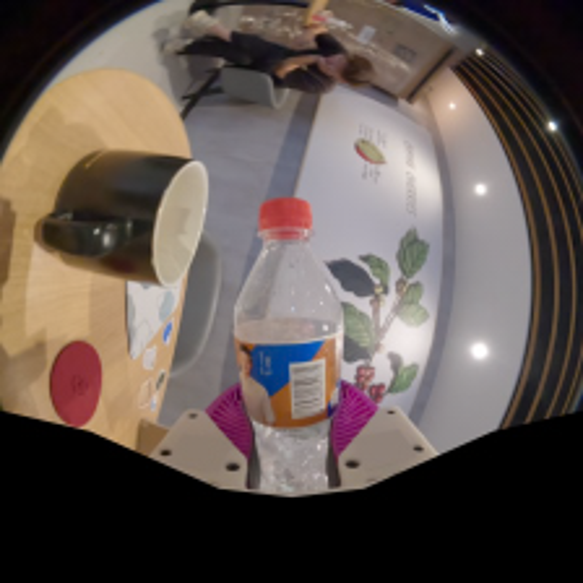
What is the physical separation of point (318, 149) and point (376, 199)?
0.529 m

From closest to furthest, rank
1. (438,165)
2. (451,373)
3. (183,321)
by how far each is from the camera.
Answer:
(183,321) → (451,373) → (438,165)

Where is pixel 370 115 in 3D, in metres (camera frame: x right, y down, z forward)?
(0.712, -1.576, 1.491)

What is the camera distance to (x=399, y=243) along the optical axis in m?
1.423

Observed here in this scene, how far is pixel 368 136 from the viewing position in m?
1.455

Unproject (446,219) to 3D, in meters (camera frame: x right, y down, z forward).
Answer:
(1.335, -0.612, 1.560)

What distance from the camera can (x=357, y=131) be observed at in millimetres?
1439

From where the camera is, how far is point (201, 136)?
1232mm

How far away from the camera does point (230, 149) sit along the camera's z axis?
1267 millimetres

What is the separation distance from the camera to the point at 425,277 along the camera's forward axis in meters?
1.456

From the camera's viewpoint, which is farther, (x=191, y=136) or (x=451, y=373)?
(x=451, y=373)

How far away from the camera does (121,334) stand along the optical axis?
0.260 m

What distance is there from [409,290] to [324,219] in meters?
0.753

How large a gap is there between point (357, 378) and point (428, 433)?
3.173 ft

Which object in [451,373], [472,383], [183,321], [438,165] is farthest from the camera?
[438,165]

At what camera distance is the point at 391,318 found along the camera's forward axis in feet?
4.508

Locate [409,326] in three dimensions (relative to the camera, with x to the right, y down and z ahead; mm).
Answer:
(811, 246, 1404)

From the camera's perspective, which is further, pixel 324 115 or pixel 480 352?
pixel 324 115

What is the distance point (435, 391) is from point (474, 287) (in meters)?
0.903

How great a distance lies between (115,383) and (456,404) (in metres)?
1.963

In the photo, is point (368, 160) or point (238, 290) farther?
point (368, 160)

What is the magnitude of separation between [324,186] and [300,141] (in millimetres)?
410

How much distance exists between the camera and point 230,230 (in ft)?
4.095
